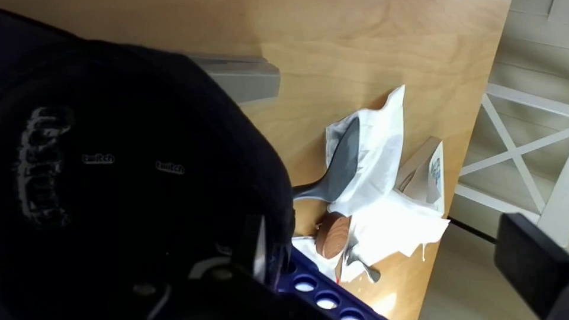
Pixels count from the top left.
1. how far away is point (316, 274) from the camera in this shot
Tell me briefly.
The z-distance from the camera to point (316, 274) is 44.6cm.
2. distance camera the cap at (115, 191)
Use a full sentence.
From the viewpoint of this photo, the cap at (115, 191) is 32.5cm away.
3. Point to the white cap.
I don't see any white cap in this image.
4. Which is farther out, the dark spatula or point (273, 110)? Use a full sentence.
Checking the dark spatula against point (273, 110), the farther from the camera turns out to be the dark spatula.
